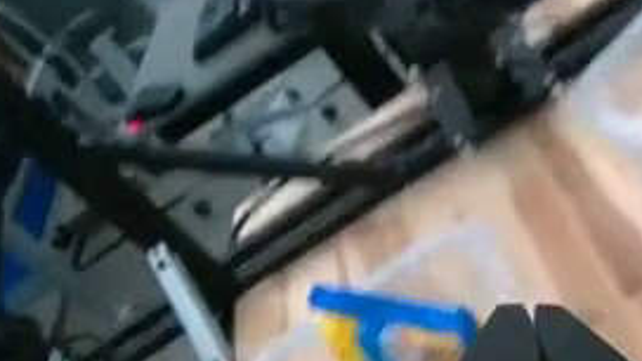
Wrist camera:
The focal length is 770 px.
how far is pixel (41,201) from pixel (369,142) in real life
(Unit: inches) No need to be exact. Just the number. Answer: 82
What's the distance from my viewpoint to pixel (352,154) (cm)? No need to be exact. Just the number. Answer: 88
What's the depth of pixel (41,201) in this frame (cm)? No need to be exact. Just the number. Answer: 274
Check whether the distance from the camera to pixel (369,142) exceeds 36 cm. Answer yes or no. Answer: yes
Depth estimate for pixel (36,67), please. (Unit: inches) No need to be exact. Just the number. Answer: 120
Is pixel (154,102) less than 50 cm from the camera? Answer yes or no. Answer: no
